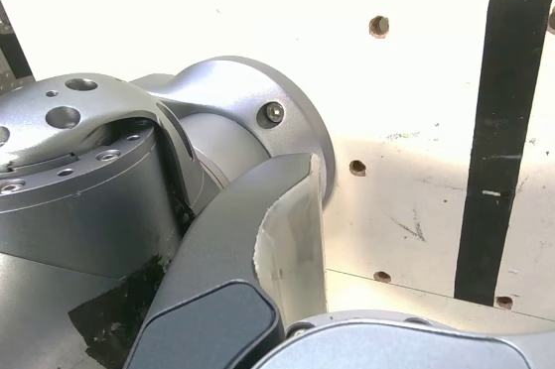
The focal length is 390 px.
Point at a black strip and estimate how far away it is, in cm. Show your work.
Position in the image: (517, 14)
Endpoints: (474, 139), (523, 148)
Size in pixels = sqrt((523 - 474)^2 + (148 - 139)^2) = 50 px
Actual size: about 1.9 cm
Distance from the camera = focal length * actual size / size in pixels = 390 * 1.9 / 50 = 14.8 cm
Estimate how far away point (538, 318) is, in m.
0.197
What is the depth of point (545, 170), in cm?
15.9
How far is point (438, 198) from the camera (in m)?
0.185
